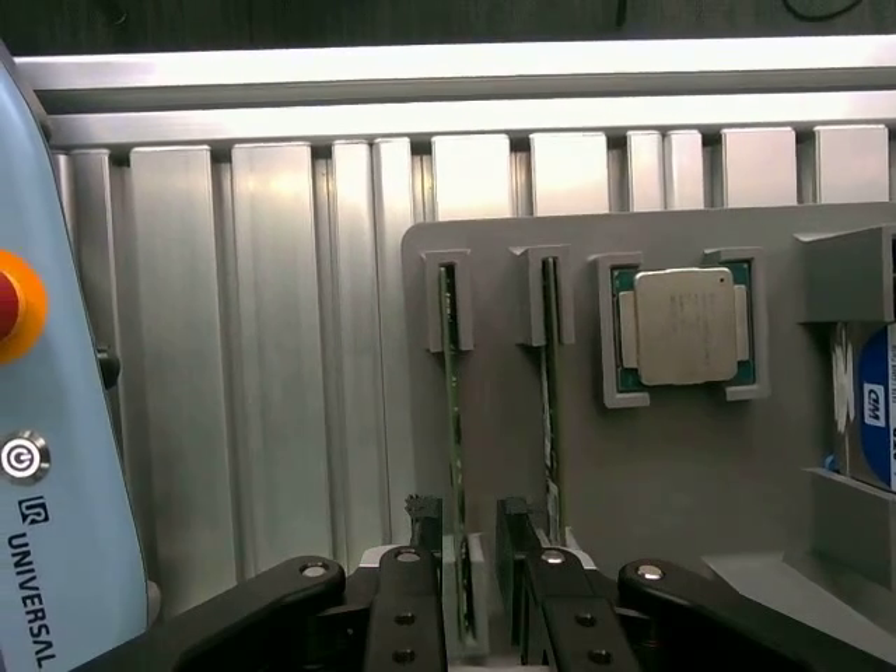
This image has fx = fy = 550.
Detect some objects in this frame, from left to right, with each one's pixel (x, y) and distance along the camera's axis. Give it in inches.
1. green RAM module: [450, 335]; 7.7 in
2. green RAM module: [549, 353]; 7.7 in
3. silver computer processor: [686, 319]; 8.1 in
4. gray plastic tray: [686, 476]; 8.7 in

